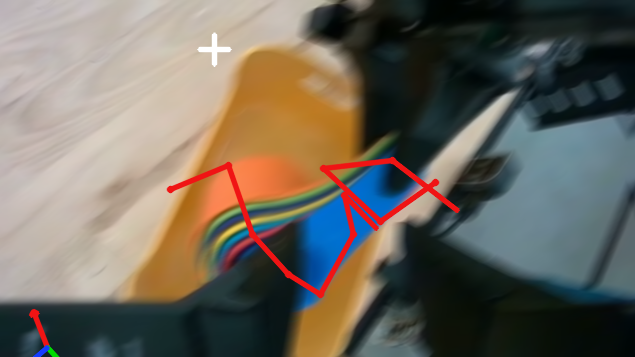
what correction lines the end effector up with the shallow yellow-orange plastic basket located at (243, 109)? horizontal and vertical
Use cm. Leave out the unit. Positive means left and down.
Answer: [+7.9, -1.8]
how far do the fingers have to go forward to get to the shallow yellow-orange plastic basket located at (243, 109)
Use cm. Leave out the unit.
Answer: 19.3
